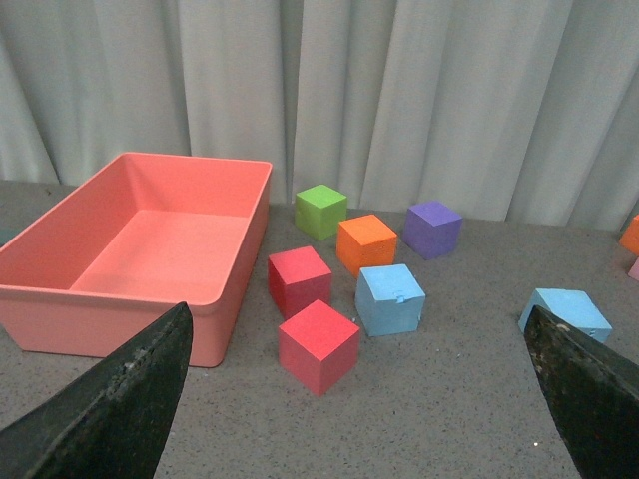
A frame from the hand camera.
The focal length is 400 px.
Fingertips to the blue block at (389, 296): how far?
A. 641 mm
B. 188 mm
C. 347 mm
C
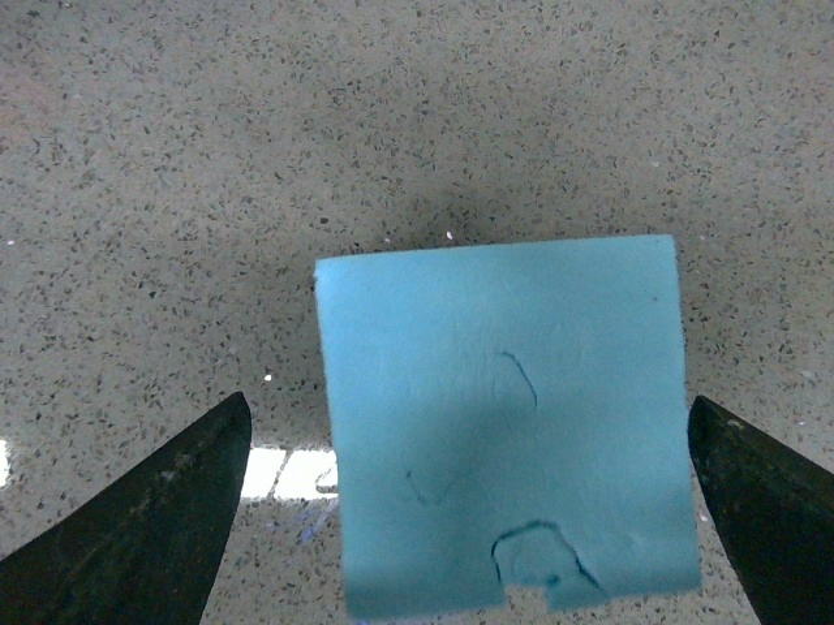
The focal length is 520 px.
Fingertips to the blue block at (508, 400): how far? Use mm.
23 mm
